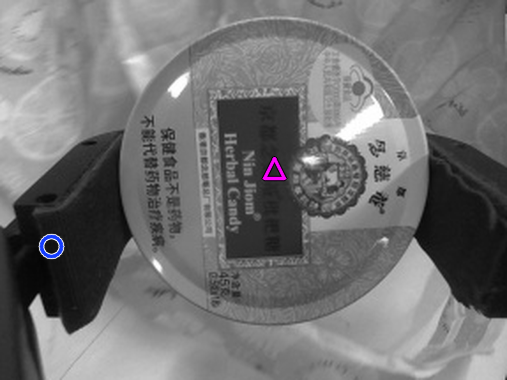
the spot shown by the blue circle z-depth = 2.4 inches.
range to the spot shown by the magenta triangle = 3.1 inches.
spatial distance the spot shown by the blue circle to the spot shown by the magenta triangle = 1.7 inches.
